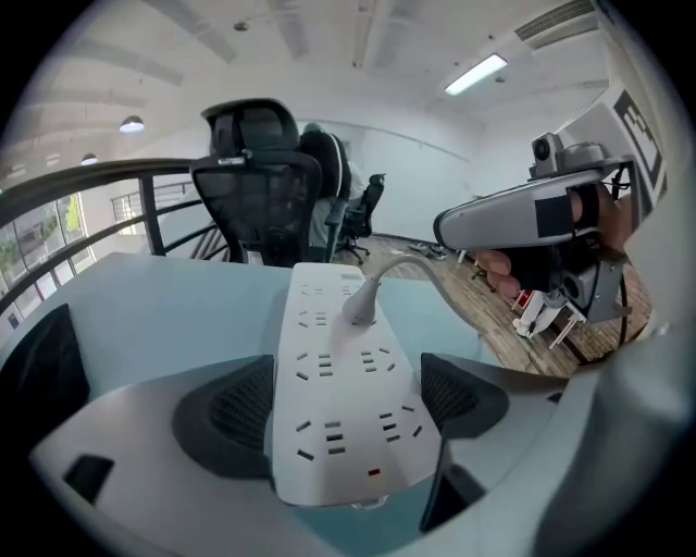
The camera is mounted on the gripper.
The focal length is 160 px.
Q1. What depth would a depth sensor at the camera report for the black office chair at x=261, y=207?
A1. The black office chair at x=261, y=207 appears at a camera distance of 521mm.

Q2. Depth to the white plug at x=362, y=305, please.
A2. The white plug at x=362, y=305 has a depth from the camera of 125mm.

Q3. How far off is the spot at pixel x=362, y=140 from whoever took this picture?
A3. From the viewpoint of this photo, the spot at pixel x=362, y=140 is 2616mm away.

Q4. Estimate the camera's range to the spot at pixel x=487, y=212.
A4. Along the camera's viewing axis, the spot at pixel x=487, y=212 is 63mm out.

